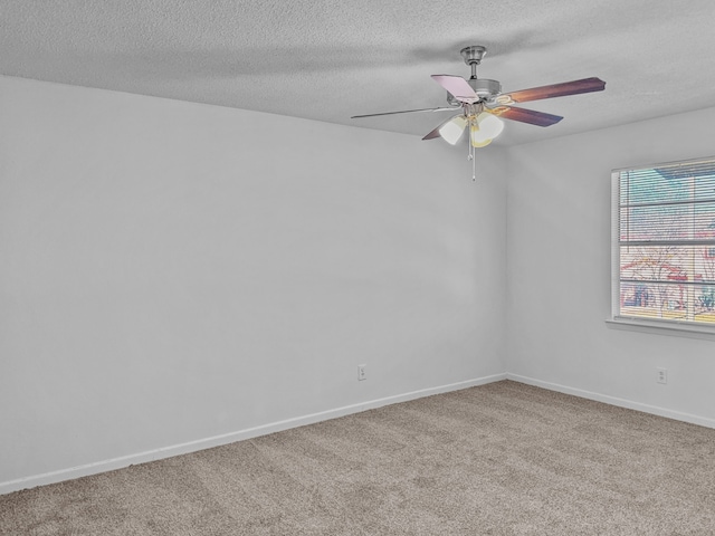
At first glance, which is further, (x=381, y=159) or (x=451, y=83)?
(x=381, y=159)

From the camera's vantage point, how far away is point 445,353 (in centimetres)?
500

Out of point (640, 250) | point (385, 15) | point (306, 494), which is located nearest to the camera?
point (385, 15)

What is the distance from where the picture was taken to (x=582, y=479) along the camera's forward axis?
10.2 feet

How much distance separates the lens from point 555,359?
5.02 meters

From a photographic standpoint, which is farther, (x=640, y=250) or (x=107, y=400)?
(x=640, y=250)

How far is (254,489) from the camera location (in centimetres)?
303

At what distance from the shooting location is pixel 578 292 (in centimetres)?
483

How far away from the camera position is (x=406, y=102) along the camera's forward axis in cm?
368

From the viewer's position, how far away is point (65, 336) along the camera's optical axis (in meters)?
3.20

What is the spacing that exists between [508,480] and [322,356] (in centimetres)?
166

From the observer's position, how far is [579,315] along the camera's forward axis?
4832mm

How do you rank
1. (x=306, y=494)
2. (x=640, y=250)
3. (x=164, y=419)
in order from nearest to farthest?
(x=306, y=494) < (x=164, y=419) < (x=640, y=250)

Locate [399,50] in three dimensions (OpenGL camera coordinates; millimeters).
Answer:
(205, 1064, -2754)

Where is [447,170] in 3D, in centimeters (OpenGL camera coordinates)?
(80, 87, -499)

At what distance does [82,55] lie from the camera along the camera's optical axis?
274cm

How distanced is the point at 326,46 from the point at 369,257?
2064 millimetres

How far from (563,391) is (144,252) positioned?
144 inches

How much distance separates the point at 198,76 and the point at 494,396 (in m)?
3.44

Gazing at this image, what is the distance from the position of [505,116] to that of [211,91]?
1741 millimetres

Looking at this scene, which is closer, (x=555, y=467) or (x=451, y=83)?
(x=451, y=83)

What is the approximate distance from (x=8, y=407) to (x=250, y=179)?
6.45ft

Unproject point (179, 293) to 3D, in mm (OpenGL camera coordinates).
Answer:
(-1134, -160, -3580)
